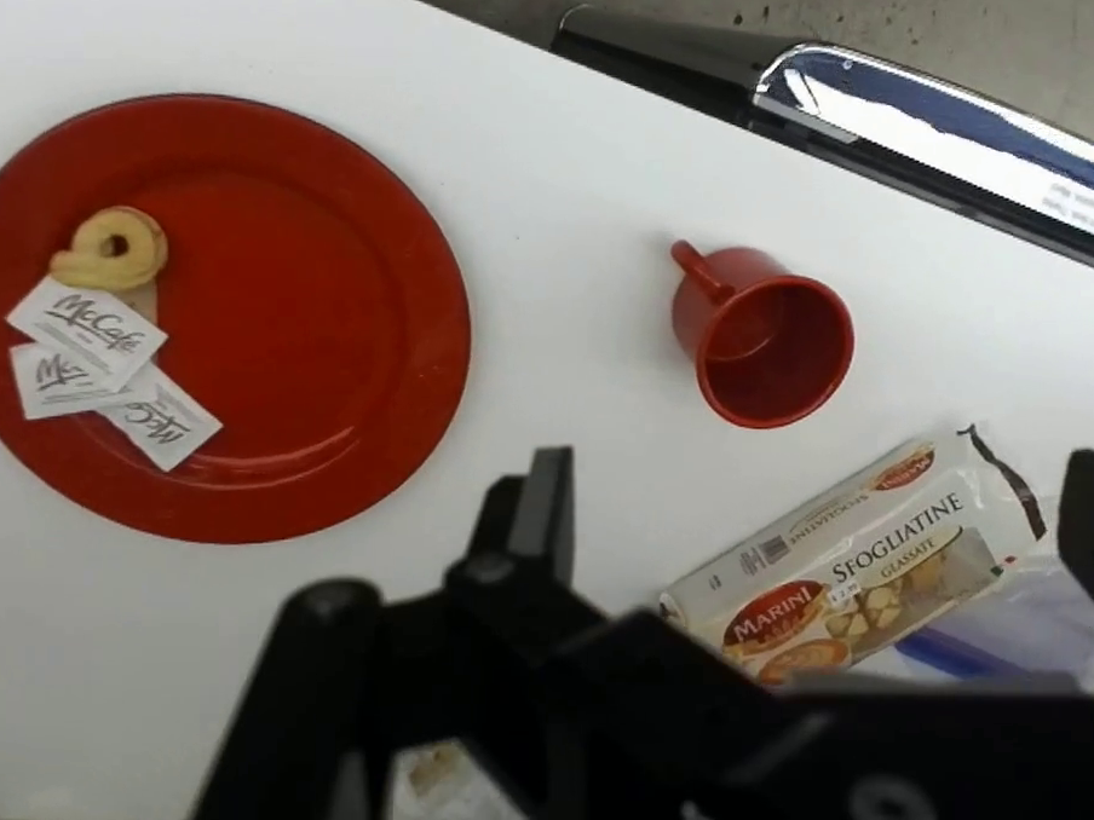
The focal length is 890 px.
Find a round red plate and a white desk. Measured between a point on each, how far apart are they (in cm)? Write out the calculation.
Round red plate: pixel (288, 307), depth ~ 49.5 cm
White desk: pixel (560, 191), depth ~ 50.5 cm
Offset in the image plane ~ 16.5 cm
Depth offset = 50.5 - 49.5 = 1.0 cm
Total distance = sqrt(offset in the image plane**2 + depth offset**2) = sqrt(16.5**2 + 1.0**2) = 16.5 cm
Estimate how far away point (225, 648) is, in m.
0.576
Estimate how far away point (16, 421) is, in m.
0.483
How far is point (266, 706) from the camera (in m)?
0.089
